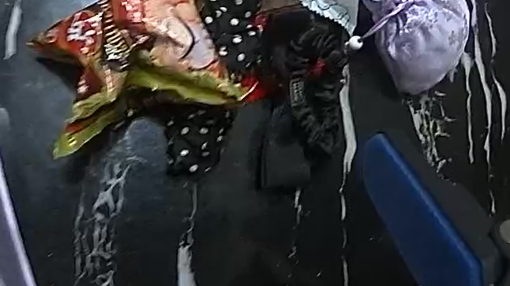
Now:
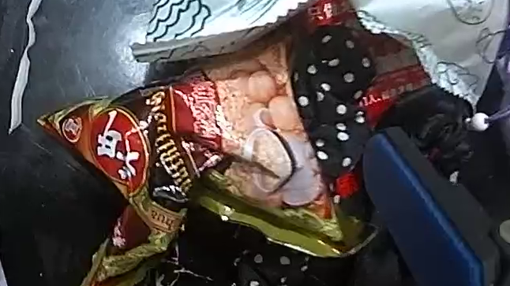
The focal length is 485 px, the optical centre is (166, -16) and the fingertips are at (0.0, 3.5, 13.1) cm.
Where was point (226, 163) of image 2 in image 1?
[150, 42]
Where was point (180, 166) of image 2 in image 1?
[121, 45]
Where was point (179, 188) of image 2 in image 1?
[121, 58]
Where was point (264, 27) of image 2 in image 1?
out of view
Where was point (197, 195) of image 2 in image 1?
[135, 73]
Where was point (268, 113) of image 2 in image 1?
[175, 10]
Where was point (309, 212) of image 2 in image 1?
[208, 72]
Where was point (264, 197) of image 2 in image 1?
[176, 63]
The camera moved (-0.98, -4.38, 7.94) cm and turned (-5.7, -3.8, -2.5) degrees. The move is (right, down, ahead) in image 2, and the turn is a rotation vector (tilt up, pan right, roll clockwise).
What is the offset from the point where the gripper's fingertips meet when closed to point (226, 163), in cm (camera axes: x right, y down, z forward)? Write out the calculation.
In image 1: (150, 42)
Lens distortion: small
Without the rotation = (150, 42) rotated by (5.7, 3.8, 2.5) degrees = (181, -7)
Disparity in y = -7 − 163 = -170 px
Pixels from centre = -7 − (-16) = 9 px
Depth = (focal length × move down − pixels from centre × move ahead) ÷ disparity = (485 × (-4.38) − 9 × 7.94) ÷ (-170) = (-2124.3 − 71.46) ÷ (-170) = -2195.76 ÷ (-170) = 12.9 cm
Right of the camera ≈ 1.7 cm
Down from the camera ≈ 5.1 cm
From the fingertips = (right, down, depth) − fingertips = (1.7, 5.1, 12.9) − (0.0, 3.5, 13.1) = (1.7, 1.6, -0.2) cm
Would closing now pinch that exact spot? maybe
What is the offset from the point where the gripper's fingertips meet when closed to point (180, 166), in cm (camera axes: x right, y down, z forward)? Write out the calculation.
In image 1: (121, 45)
Lens distortion: small
Without the rotation = (121, 45) rotated by (5.7, 3.8, 2.5) degrees = (152, -5)
Disparity in y = -5 − 166 = -171 px
Pixels from centre = -5 − (-16) = 11 px
Depth = (focal length × move down − pixels from centre × move ahead) ÷ disparity = (485 × (-4.38) − 11 × 7.94) ÷ (-171) = (-2124.3 − 87.34) ÷ (-171) = -2211.64 ÷ (-171) = 12.9 cm
Right of the camera ≈ 0.4 cm
Down from the camera ≈ 5.1 cm
From the fingertips = (right, down, depth) − fingertips = (0.4, 5.1, 12.9) − (0.0, 3.5, 13.1) = (0.4, 1.6, -0.2) cm
Would closing now pinch that exact spot? maybe
